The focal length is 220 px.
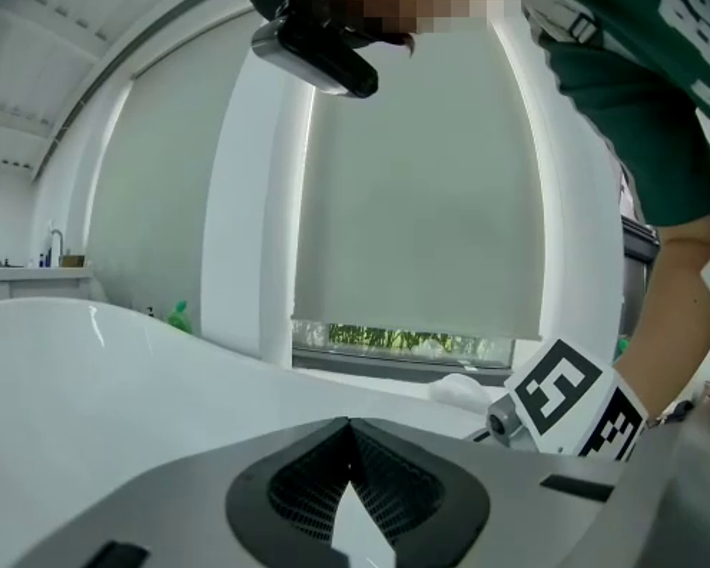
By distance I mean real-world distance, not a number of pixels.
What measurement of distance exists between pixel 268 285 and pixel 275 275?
4.0 centimetres

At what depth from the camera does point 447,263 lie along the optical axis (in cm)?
59.3

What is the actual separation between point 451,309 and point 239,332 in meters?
0.58

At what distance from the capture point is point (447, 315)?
589mm

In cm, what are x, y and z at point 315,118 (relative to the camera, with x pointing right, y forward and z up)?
(-12.6, 65.5, 57.5)

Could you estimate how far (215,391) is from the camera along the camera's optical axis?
41.5 cm

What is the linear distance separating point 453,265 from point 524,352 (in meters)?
0.44

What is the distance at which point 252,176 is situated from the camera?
50.6cm

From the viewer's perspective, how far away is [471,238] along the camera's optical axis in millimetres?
584

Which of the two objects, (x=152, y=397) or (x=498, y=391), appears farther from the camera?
(x=498, y=391)

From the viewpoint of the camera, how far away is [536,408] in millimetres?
108

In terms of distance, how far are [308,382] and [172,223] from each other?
2.928 feet

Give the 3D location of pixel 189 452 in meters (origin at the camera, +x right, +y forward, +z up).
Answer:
(-0.445, 0.375, -0.440)

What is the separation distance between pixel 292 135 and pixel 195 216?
0.49 m

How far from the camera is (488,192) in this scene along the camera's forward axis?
1.897ft

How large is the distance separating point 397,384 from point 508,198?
0.68 meters

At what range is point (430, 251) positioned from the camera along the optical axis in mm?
600

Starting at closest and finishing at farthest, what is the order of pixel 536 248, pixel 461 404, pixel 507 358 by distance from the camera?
pixel 461 404 < pixel 536 248 < pixel 507 358

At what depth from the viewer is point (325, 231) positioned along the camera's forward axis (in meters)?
0.64

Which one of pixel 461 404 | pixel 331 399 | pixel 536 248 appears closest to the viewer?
pixel 331 399

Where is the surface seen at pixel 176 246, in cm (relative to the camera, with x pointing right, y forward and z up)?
(-72.8, 73.6, 17.7)

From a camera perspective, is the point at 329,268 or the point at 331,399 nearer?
the point at 331,399

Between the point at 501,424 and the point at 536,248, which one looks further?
the point at 536,248
